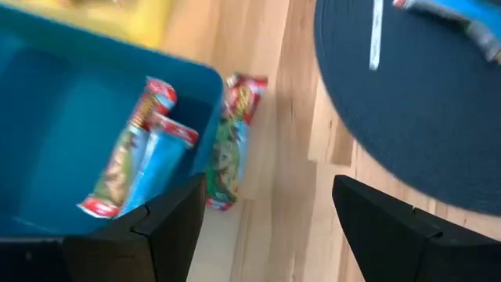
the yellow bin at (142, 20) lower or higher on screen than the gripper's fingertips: higher
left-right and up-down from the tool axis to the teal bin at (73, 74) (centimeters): left 20.0, up 3.3
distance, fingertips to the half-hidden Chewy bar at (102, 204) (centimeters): 18.4
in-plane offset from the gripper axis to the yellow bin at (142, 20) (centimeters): left 10.9, up 8.1
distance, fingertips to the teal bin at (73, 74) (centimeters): 27.0
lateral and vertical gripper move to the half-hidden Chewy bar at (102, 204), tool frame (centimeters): left 14.2, down 7.0
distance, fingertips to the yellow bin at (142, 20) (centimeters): 20.3
